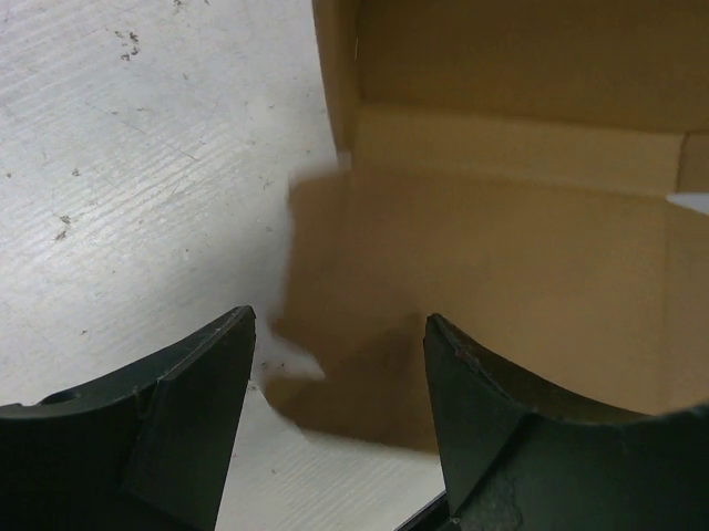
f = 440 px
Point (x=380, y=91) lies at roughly 19 cm from the camera.
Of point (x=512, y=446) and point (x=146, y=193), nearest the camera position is point (x=512, y=446).
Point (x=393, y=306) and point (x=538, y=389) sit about 12 cm from each other.
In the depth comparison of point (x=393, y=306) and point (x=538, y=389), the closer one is point (x=538, y=389).
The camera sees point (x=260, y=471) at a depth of 21 cm.
